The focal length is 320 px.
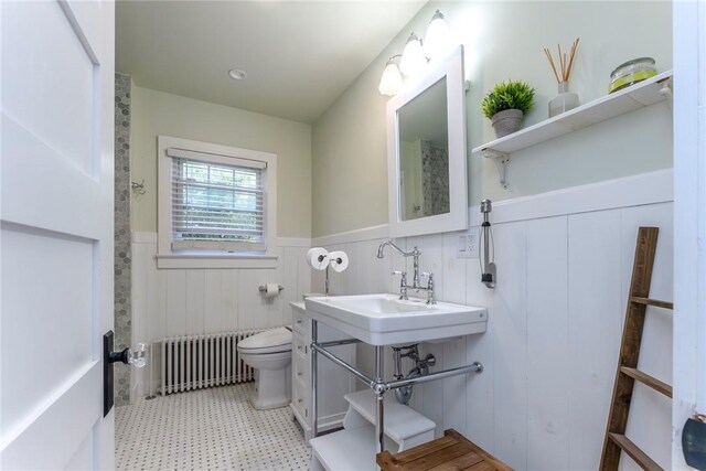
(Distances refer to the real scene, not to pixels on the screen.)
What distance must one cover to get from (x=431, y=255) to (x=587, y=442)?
37.2 inches

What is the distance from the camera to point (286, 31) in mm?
2039

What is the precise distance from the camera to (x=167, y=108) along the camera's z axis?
9.08 feet

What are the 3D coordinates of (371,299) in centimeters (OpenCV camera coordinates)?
(10, 37, 186)

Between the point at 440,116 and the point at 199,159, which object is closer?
the point at 440,116

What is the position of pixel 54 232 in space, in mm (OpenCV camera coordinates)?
(-422, -5, 460)

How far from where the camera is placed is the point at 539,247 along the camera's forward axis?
1.20m

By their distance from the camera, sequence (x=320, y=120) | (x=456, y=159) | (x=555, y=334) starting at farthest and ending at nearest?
(x=320, y=120) > (x=456, y=159) > (x=555, y=334)

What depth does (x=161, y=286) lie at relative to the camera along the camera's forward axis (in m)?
2.68

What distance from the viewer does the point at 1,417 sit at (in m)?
0.33

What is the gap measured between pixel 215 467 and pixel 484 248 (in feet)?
5.88

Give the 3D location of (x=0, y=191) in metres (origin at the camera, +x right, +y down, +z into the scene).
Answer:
(-0.35, -0.04, 0.32)

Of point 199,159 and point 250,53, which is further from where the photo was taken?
point 199,159

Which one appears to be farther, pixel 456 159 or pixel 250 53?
pixel 250 53

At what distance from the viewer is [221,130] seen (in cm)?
297

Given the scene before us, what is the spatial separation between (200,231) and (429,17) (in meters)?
2.37

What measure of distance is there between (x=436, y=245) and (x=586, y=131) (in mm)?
810

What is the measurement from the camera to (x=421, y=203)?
5.91ft

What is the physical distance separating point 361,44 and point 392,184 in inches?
38.6

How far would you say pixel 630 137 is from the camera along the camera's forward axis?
97 centimetres

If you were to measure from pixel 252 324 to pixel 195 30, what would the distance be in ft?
7.54

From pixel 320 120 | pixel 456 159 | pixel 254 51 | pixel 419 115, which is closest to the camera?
pixel 456 159

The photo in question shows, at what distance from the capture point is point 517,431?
126cm
